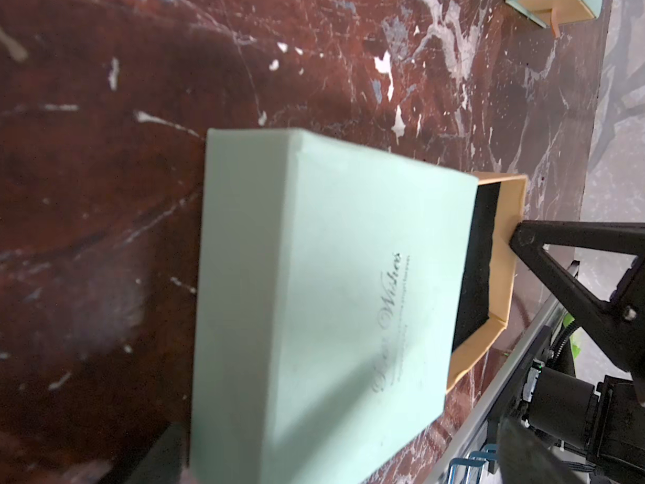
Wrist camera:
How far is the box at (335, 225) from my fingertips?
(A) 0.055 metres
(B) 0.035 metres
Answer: (A) 0.055 metres
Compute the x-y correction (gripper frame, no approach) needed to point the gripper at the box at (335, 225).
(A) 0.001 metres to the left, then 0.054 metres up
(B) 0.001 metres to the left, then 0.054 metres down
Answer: (A) 0.001 metres to the left, then 0.054 metres up
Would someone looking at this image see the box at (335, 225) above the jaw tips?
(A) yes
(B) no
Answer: (A) yes
